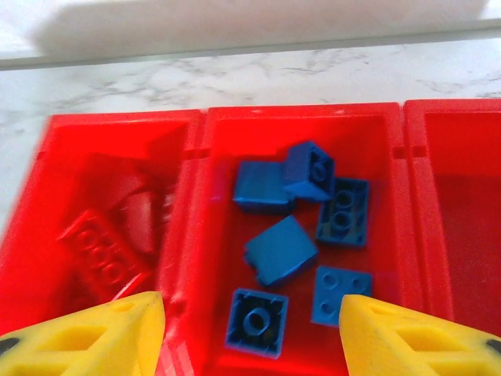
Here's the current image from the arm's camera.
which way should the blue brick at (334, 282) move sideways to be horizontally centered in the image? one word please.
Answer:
left
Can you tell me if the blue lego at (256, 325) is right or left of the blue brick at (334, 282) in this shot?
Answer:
left
